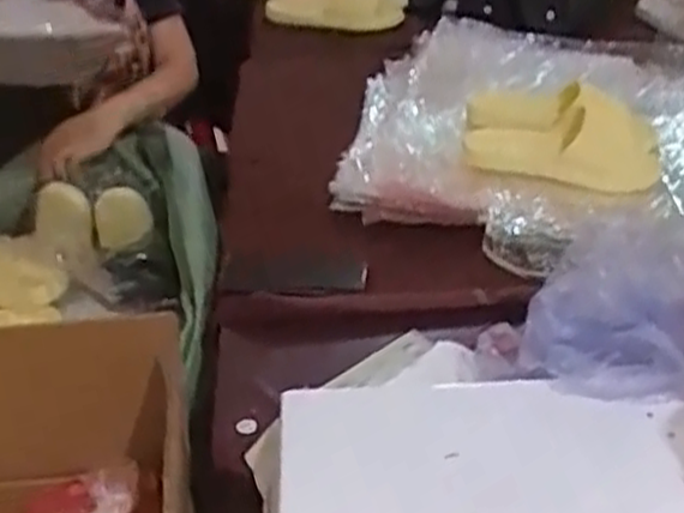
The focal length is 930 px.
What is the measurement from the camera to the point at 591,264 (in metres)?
0.799

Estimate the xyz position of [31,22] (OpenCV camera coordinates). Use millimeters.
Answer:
(-337, -255, 1017)

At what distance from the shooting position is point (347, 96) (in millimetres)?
1456

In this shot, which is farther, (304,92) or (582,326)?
(304,92)

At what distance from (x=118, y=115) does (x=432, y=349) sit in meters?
0.809

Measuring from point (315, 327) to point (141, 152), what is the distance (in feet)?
1.949

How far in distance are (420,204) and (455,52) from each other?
0.391 m

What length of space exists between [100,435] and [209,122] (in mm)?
2018

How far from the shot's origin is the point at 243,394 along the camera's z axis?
0.871 metres

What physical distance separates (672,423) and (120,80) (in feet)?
3.828

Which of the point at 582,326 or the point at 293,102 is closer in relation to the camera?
the point at 582,326

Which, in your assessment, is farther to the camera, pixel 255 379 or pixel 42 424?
pixel 42 424

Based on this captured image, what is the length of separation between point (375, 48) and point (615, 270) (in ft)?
2.728

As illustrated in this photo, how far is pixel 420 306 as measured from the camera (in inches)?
38.56

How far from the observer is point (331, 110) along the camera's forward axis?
4.494 ft

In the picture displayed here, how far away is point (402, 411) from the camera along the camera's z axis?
76.4 cm

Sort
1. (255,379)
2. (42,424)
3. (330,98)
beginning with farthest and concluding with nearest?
(330,98) → (42,424) → (255,379)

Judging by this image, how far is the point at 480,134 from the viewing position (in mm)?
1185

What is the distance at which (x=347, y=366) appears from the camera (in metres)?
0.916

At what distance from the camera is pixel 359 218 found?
1176mm

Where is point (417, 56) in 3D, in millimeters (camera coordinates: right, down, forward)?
(118, -315, 1481)

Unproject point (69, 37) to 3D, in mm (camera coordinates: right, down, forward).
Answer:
(-311, -249, 1066)

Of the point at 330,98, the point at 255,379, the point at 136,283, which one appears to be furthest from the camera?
the point at 330,98
